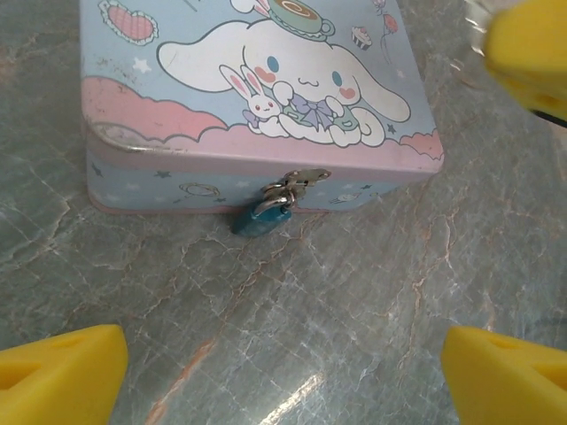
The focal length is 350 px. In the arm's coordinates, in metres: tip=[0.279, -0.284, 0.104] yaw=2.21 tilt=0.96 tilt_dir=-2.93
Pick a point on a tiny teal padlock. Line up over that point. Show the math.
Tiny teal padlock: pixel (267, 214)
Where the gripper would land: (190, 348)
Gap right in the image ≈ 0.024 m
Gap up in the image ≈ 0.063 m
Image right, in the arm's axes = (cos(yaw), sin(yaw)) = (cos(2.21), sin(2.21)) = (-0.597, 0.803)
Image up, in the arm's axes = (-sin(yaw), cos(yaw)) = (-0.803, -0.597)
Move = gap right * image right + gap up * image up = 0.024 * (-0.597, 0.803) + 0.063 * (-0.803, -0.597) = (-0.065, -0.018) m
Goal = tip + move = (0.279, -0.284) + (-0.065, -0.018) = (0.214, -0.302) m
Distance to move = sqrt((-0.065)^2 + (-0.018)^2) = 0.067 m
Lined up to begin with (within 0.02 m)? 0.067 >= 0.02, so no
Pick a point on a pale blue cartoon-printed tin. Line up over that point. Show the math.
Pale blue cartoon-printed tin: pixel (213, 97)
Where the gripper would land: (190, 348)
Gap right in the image ≈ -0.020 m (measured in the arm's xy plane; from this camera angle, the point appears right of the landing spot)
Gap up in the image ≈ 0.086 m
Image right, in the arm's axes = (cos(yaw), sin(yaw)) = (cos(2.21), sin(2.21)) = (-0.597, 0.803)
Image up, in the arm's axes = (-sin(yaw), cos(yaw)) = (-0.803, -0.597)
Move = gap right * image right + gap up * image up = -0.020 * (-0.597, 0.803) + 0.086 * (-0.803, -0.597) = (-0.057, -0.067) m
Goal = tip + move = (0.279, -0.284) + (-0.057, -0.067) = (0.222, -0.351) m
Distance to move = sqrt((-0.057)^2 + (-0.067)^2) = 0.088 m
Lined up to begin with (within 0.02 m)? 0.088 >= 0.02, so no
